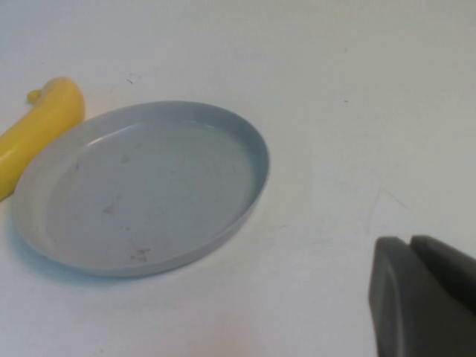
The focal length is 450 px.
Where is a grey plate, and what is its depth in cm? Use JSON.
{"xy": [149, 187], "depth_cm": 34.2}
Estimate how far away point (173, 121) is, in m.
0.400
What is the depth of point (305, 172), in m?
0.342
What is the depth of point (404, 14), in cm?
54.1
